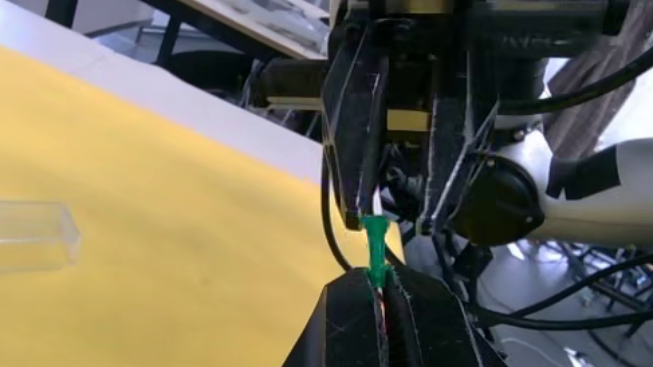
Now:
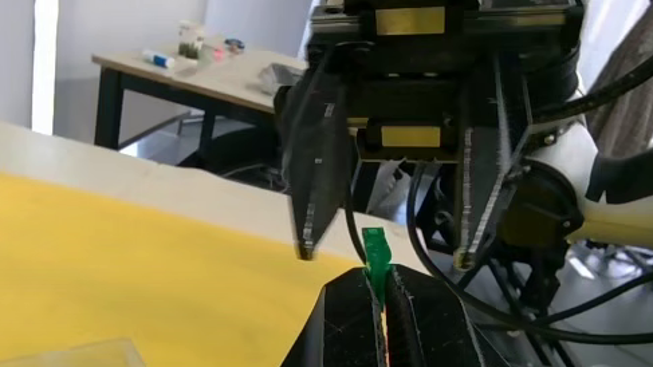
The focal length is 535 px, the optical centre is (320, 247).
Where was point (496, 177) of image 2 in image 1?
moved
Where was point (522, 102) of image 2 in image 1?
moved
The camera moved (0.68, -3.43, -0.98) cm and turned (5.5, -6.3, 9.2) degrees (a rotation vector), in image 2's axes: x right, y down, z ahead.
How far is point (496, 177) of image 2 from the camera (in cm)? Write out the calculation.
Match in image 1: it moved, so can't triangulate
Depth ≈ 13.2 cm
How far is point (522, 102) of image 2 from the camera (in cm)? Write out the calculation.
Match in image 1: it moved, so can't triangulate
Depth ≈ 15.1 cm
